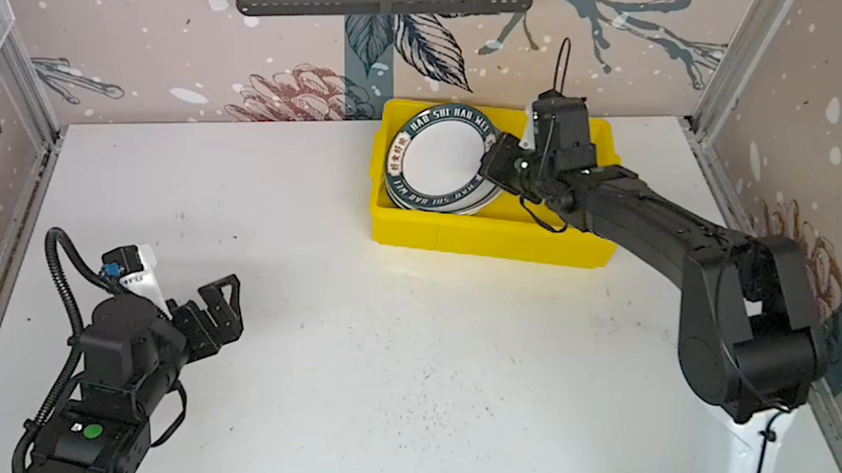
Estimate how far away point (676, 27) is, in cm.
114.2
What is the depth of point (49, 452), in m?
0.57
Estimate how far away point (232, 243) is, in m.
1.09
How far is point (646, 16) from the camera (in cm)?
113.1
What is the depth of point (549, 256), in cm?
107.5
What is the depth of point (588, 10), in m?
1.13
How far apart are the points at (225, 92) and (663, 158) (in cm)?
78.5
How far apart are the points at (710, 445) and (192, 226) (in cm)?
77.4
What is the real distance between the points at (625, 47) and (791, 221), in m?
0.38
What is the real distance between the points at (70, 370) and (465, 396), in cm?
52.1
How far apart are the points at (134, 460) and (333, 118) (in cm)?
79.4
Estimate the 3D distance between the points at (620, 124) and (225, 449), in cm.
87.5
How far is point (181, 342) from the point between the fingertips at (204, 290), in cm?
11.8
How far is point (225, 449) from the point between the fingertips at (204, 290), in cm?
21.8
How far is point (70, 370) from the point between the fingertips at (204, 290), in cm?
22.9
